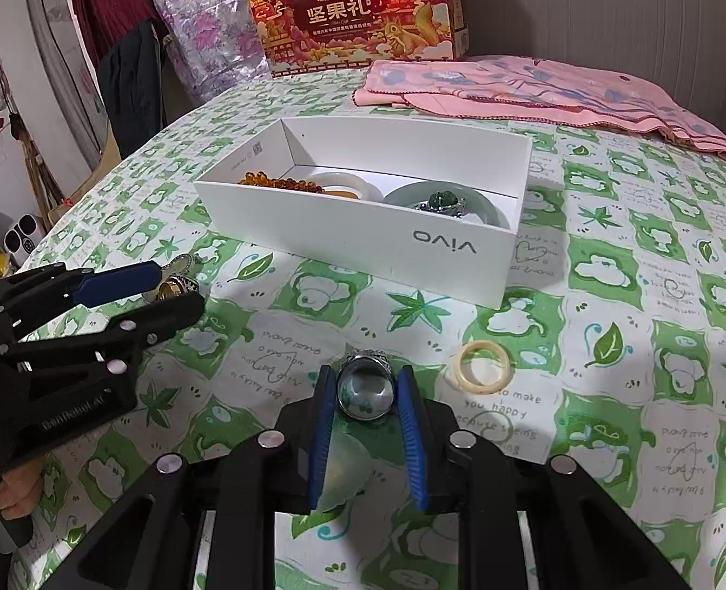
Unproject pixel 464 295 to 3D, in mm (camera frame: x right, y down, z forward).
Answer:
(46, 0, 145)

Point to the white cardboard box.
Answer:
[368,244]

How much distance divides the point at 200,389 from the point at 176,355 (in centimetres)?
2.9

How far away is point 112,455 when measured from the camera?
0.12m

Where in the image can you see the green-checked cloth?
[639, 320]

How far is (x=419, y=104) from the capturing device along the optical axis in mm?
289

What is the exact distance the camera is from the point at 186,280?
18.3 centimetres

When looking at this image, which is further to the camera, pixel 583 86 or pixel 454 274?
pixel 583 86

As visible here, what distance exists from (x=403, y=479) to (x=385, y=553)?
0.03 meters

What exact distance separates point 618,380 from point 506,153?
0.14m

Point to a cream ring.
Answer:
[482,372]

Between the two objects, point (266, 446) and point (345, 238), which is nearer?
point (266, 446)

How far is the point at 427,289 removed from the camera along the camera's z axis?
6.10 inches

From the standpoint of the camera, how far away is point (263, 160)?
22.9cm

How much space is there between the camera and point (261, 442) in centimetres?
7.4

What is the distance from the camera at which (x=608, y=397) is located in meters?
0.10

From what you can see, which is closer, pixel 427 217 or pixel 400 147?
pixel 427 217

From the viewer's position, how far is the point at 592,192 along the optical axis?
18.5 centimetres

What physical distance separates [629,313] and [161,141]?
0.62 m

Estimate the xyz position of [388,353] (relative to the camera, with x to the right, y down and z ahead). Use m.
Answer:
(0.011, 0.025, 0.138)
